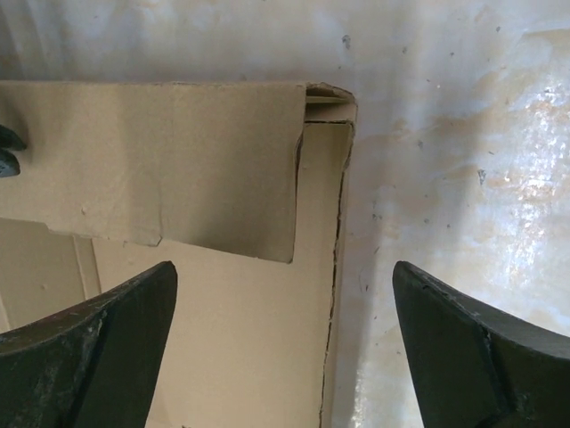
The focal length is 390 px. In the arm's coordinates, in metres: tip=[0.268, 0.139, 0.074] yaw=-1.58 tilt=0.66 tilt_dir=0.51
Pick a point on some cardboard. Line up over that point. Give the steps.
Cardboard: at (246, 374)
Going straight down, the gripper lands at: (328, 223)
Gap right in the image ≈ -0.055 m
Gap up in the image ≈ -0.118 m
Image right, in the arm's axes = (cos(yaw), sin(yaw)) = (cos(-1.58), sin(-1.58)) = (-0.009, -1.000)
Image up, in the arm's axes = (-sin(yaw), cos(yaw)) = (1.000, -0.009)
Move = gap right × image right + gap up × image up = -0.055 × (-0.009, -1.000) + (-0.118) × (1.000, -0.009) = (-0.118, 0.056) m
Target = tip + move = (0.268, 0.139) + (-0.118, 0.056) = (0.150, 0.195) m
Distance to move = √((-0.118)² + 0.056²) = 0.131 m
Lined up before the move (within 0.02 m)? 0.131 ≥ 0.02, so no
